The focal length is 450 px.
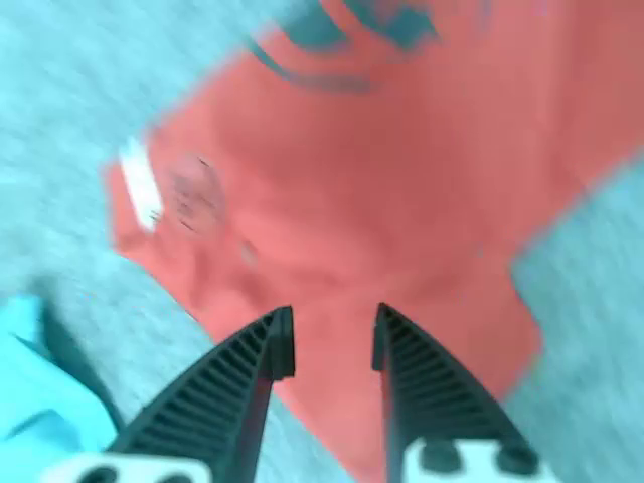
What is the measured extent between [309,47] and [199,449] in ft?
0.66

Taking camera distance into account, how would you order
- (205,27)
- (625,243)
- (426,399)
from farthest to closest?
(205,27)
(625,243)
(426,399)

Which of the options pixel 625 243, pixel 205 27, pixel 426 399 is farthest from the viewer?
pixel 205 27

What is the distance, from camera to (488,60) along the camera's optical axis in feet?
0.70

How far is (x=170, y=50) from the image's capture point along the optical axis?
9.40 inches

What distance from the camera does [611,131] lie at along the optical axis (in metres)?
0.21

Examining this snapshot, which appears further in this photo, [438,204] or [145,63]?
[145,63]

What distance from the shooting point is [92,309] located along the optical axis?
24.6 centimetres

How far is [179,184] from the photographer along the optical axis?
23.8cm

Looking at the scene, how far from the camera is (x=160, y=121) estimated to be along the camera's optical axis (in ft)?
0.79

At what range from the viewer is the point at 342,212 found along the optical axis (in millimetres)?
226

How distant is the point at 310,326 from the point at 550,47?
174 millimetres

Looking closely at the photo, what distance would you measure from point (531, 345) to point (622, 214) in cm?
7.2

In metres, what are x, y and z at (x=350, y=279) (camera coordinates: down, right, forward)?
(0.018, 0.015, 0.225)

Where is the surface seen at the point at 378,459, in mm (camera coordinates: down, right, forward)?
(106, 29, 223)

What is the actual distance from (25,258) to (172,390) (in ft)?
0.68

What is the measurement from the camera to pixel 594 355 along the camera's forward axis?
0.21 m

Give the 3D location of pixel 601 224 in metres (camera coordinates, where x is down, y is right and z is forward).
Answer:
(-0.008, 0.129, 0.209)

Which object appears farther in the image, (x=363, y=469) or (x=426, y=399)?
(x=363, y=469)

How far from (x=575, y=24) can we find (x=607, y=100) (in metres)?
0.04

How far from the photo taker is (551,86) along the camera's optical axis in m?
0.21

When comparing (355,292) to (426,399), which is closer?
(426,399)
